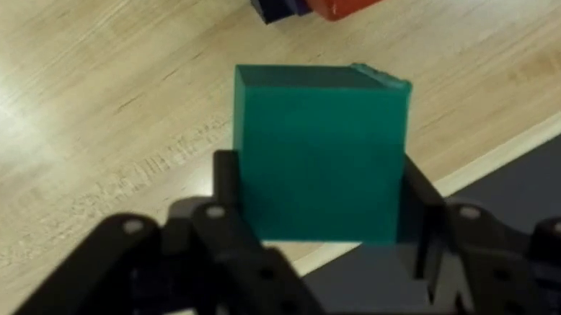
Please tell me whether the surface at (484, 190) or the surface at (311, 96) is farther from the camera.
surface at (484, 190)
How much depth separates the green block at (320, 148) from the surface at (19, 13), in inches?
8.0
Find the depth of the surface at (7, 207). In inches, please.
16.2
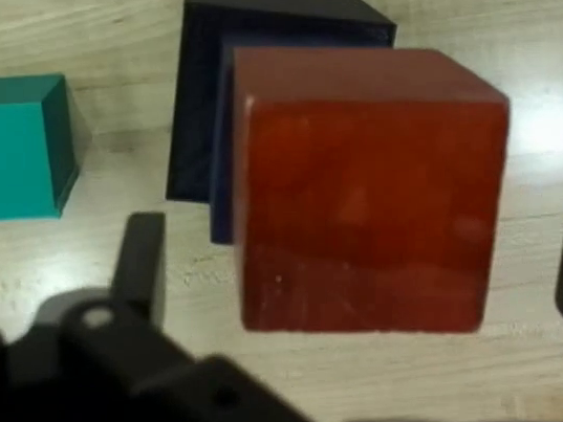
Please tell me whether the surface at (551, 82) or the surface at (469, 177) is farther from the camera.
surface at (551, 82)
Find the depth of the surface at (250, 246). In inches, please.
5.9
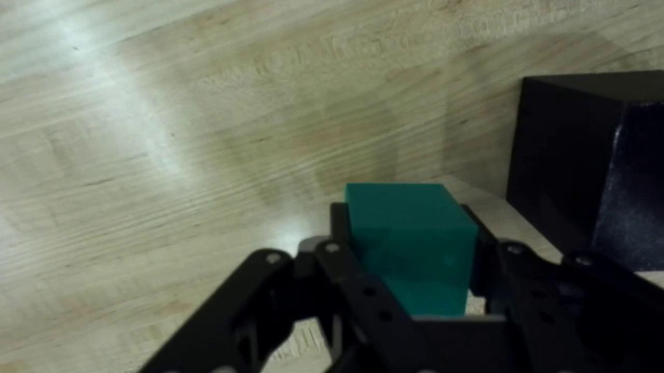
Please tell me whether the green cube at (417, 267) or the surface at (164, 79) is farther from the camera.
surface at (164, 79)
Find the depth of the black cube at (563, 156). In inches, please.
6.1
